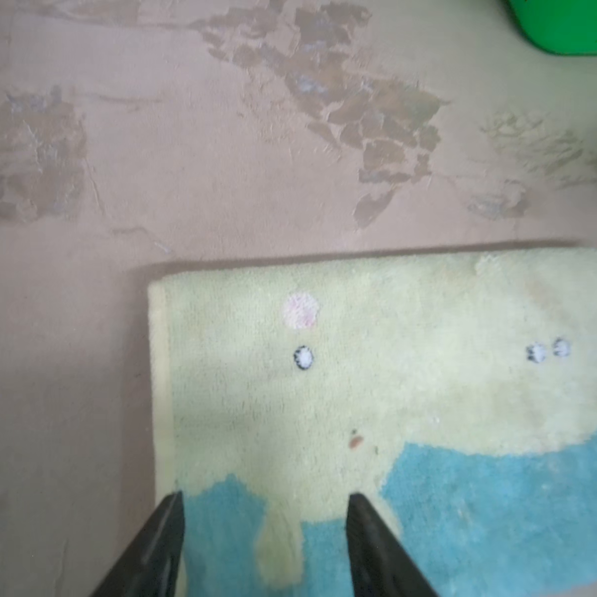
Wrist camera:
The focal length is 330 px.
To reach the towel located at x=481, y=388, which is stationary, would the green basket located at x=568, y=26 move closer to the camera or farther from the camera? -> Closer.
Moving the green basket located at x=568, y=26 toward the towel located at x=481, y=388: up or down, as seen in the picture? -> Down.
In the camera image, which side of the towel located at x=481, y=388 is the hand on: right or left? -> Left.
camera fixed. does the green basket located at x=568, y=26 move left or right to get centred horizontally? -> Left.
